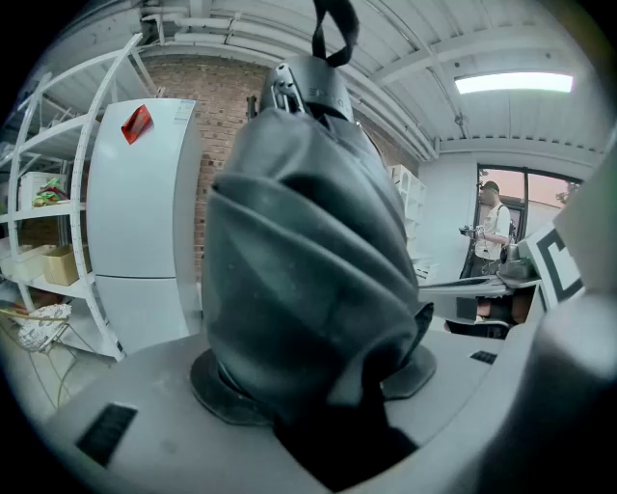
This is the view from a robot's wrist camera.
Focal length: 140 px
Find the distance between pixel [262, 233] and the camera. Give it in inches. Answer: 2.6
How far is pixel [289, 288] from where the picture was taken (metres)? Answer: 0.066
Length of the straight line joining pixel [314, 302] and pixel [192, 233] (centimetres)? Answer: 118.7
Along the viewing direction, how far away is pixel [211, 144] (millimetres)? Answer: 876
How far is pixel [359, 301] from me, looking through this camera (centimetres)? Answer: 6.8
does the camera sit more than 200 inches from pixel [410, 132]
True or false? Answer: false
